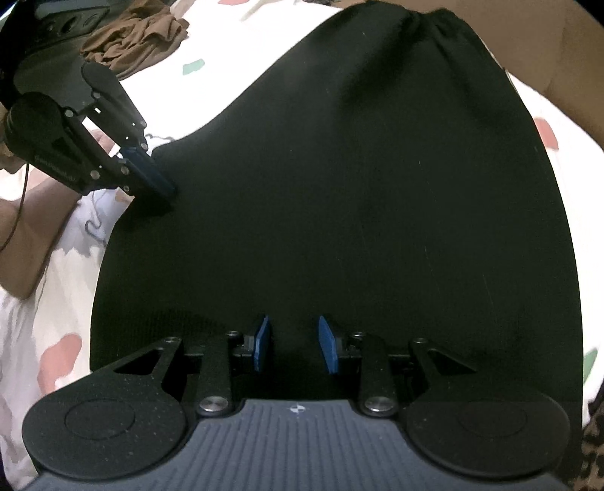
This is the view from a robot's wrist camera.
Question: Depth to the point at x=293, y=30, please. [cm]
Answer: approx. 33.3 centimetres

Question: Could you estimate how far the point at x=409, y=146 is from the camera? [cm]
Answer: approx. 19.4 centimetres

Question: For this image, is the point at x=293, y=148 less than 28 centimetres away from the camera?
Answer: yes

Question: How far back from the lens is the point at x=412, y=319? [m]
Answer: approx. 0.151 metres

